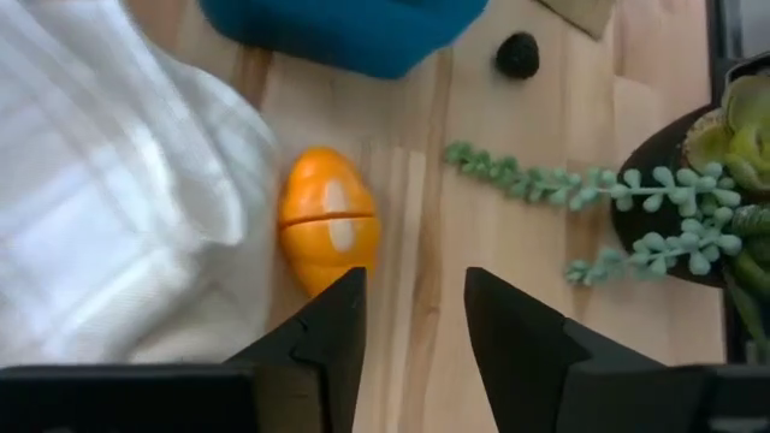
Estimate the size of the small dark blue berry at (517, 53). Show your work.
Physical size ~ 2.5 cm
Edges: (517, 33), (517, 78)
Size in pixels = 78 - 33 = 45 px
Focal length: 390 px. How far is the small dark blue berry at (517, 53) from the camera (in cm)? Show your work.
Distance = focal length * physical size / size in pixels = 390 * 2.5 / 45 = 21.7 cm
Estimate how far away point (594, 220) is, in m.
0.241
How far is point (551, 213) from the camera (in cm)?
23.2
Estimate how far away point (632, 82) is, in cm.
27.0
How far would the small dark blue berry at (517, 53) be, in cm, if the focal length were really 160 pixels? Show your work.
Distance = focal length * physical size / size in pixels = 160 * 2.5 / 45 = 8.9 cm
